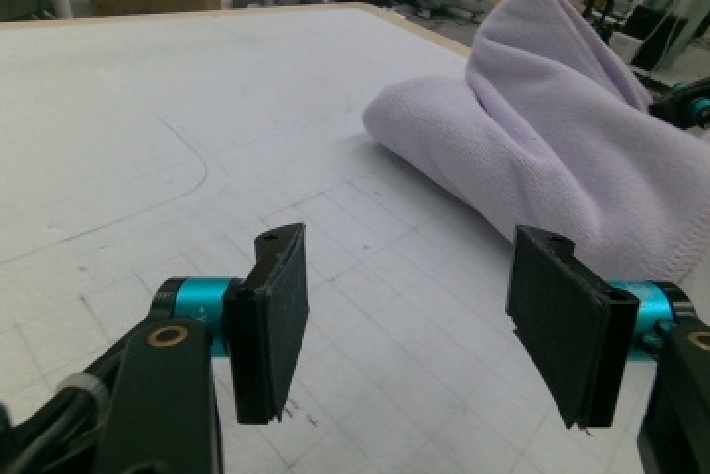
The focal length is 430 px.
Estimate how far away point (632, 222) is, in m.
0.181
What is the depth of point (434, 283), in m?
0.191
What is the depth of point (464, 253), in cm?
21.0
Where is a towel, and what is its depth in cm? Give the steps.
Location: (580, 149)
Endpoints: (468, 69), (707, 247)
Apparent size = √((707 − 468)² + (247 − 69)²) = 298 px
Real size ≈ 15.2 cm
Depth = focal length × real size / apparent size = 430 × 15.2 / 298 = 21.9 cm
